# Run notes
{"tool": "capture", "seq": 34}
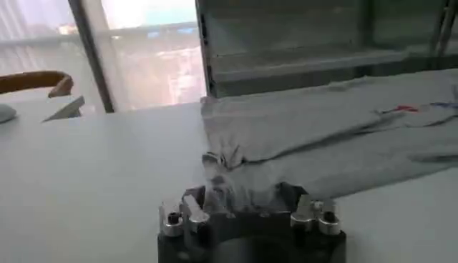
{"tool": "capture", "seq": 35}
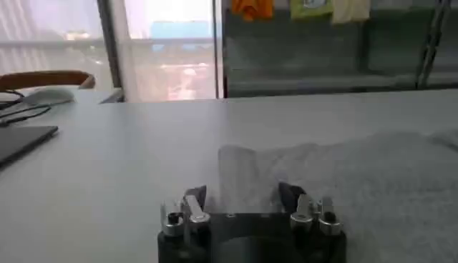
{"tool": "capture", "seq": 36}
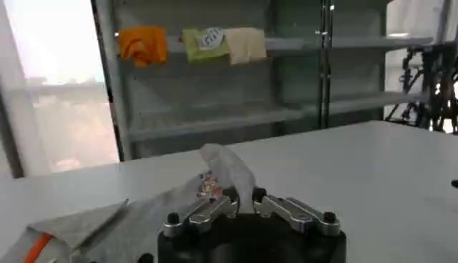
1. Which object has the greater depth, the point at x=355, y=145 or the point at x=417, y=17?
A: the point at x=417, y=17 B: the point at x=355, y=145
A
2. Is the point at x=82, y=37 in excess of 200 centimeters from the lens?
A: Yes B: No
B
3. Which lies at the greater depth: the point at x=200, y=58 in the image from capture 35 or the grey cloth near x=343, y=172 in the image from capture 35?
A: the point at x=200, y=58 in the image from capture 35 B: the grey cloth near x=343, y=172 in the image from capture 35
A
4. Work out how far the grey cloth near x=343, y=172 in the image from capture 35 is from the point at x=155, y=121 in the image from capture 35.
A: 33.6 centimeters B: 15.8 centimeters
A
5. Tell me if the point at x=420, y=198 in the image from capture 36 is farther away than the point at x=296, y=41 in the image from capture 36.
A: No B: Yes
A
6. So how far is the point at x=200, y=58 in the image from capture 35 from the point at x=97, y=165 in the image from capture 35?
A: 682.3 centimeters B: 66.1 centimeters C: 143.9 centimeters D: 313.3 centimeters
C
